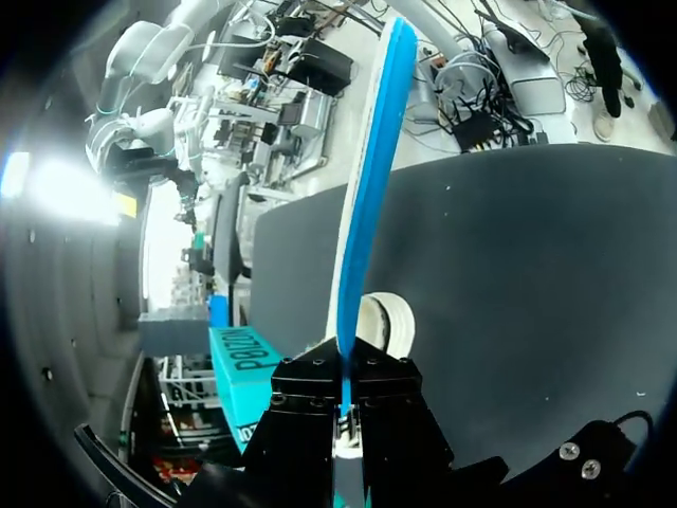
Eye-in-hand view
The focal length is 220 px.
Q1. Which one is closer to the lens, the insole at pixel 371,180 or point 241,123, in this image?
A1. the insole at pixel 371,180

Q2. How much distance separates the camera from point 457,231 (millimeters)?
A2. 199 millimeters

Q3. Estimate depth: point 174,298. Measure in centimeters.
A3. 414.3 centimeters

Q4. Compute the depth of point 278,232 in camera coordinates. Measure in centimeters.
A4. 55.7 centimeters

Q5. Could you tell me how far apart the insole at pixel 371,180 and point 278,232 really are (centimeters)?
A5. 52.7 centimeters

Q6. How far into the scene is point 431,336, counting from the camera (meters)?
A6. 0.214 meters

